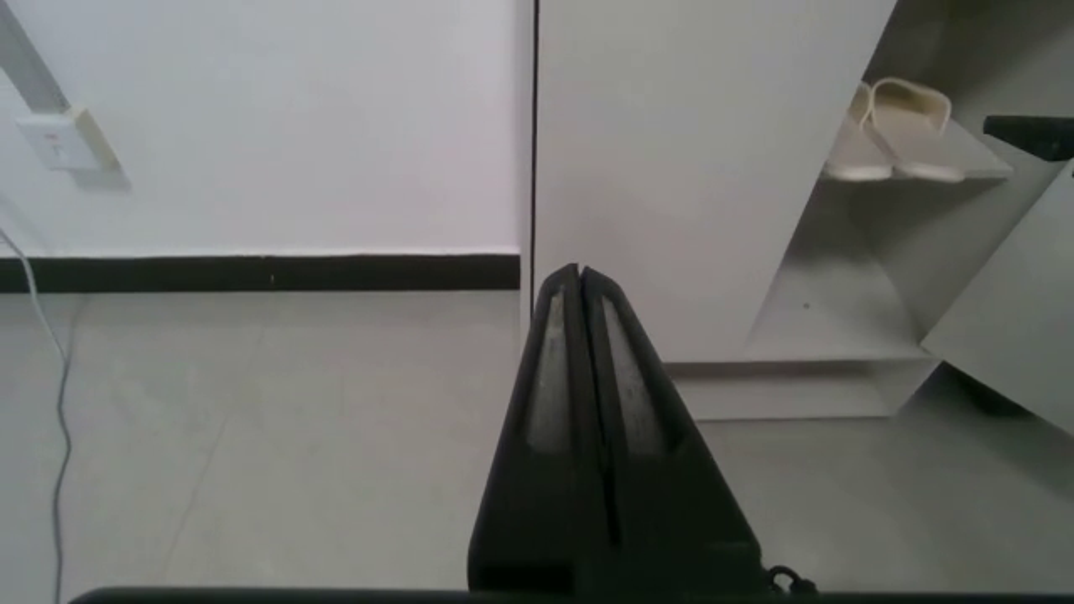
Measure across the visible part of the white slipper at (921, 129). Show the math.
Real span ≈ 10.4 cm
Edges: (872, 124), (959, 134)
Span in pixels = sqrt((959 - 872)^2 + (134 - 124)^2) = 88 px
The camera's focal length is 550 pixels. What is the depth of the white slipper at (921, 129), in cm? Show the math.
Depth = focal length * real span / span in pixels = 550 * 10.4 / 88 = 65.0 cm
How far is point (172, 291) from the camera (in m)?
0.927
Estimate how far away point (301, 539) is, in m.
0.688
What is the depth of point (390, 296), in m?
0.955
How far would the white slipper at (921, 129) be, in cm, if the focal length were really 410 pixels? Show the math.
Depth = focal length * real span / span in pixels = 410 * 10.4 / 88 = 48.5 cm
